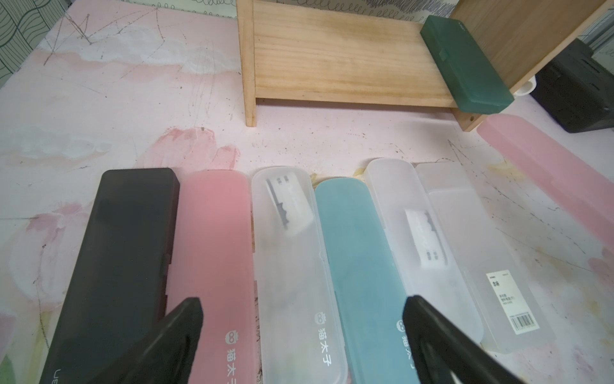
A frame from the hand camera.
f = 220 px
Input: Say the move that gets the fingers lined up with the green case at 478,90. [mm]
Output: 247 mm right and 65 mm up
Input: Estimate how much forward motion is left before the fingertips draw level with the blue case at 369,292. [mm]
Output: approx. 91 mm
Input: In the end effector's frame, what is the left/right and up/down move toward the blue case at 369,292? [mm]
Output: 70 mm right and 105 mm down
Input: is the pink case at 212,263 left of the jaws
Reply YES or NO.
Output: YES
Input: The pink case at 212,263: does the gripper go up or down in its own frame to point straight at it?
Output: down
